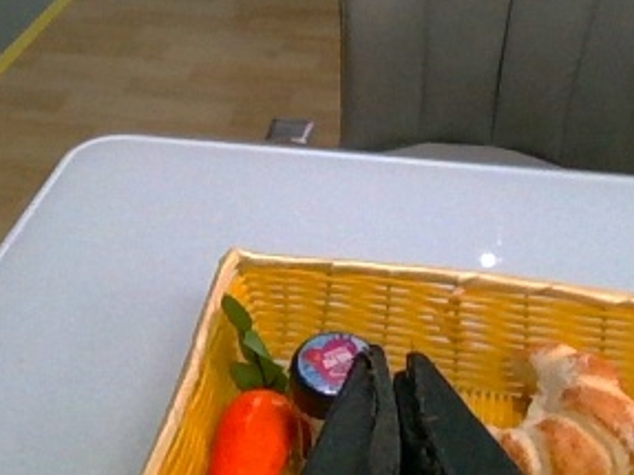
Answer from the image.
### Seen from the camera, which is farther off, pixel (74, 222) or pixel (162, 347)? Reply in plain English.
That would be pixel (74, 222).

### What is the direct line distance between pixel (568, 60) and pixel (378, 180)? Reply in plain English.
Approximately 440 millimeters.

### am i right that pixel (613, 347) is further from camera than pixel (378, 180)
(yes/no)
no

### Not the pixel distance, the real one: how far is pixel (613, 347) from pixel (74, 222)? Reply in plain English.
425 millimeters or so.

